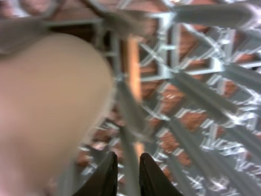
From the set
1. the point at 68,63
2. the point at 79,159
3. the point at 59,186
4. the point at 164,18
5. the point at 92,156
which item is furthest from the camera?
the point at 79,159

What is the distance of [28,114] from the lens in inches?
2.47

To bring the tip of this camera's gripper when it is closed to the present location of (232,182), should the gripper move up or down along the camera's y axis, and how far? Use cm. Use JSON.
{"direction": "down", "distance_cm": 5.0}

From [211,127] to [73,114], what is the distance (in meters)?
0.168

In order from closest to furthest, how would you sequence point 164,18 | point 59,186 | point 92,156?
1. point 59,186
2. point 164,18
3. point 92,156

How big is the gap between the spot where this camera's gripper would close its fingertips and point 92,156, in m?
0.090

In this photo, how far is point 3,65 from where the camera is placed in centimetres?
6.5

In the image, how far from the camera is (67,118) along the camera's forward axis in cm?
7.7

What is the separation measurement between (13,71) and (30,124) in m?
0.022

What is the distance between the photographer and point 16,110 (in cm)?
6.0

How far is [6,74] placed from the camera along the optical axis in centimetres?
6.3

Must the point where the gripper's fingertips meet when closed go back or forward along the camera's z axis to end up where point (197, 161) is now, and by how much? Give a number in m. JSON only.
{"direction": "forward", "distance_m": 0.039}

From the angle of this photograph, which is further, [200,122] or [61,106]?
[200,122]

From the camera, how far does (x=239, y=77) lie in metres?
0.150

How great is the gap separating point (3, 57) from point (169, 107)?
15.5 centimetres

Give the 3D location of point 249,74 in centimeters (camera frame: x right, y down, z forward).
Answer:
(9.6, -1.9, 14.2)

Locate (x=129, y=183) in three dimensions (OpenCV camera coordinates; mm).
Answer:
(-1, 60, 124)

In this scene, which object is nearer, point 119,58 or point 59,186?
point 59,186

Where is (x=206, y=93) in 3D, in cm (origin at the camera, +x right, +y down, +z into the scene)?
(5.0, -0.3, 11.6)

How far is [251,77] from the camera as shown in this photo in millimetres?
140

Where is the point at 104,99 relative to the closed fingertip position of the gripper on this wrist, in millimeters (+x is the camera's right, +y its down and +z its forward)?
(-15, -34, 17)

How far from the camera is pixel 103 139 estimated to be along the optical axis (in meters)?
0.189

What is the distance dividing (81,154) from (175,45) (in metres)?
0.150

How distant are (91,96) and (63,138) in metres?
0.031

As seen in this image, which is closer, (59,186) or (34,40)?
(34,40)

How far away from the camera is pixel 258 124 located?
21.6cm

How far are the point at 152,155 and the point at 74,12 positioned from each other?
0.144 m
